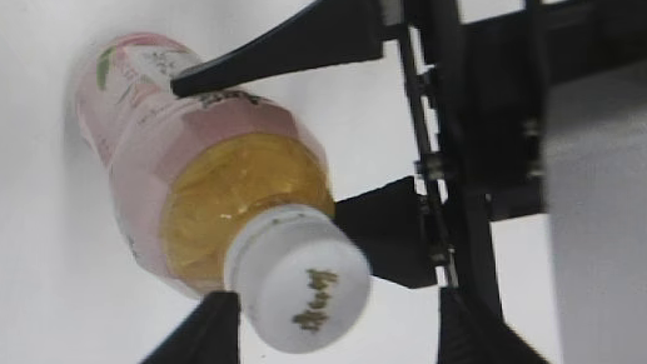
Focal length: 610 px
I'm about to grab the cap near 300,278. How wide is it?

1.5 inches

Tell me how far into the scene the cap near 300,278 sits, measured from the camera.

5.7 inches

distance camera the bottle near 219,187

6.8 inches

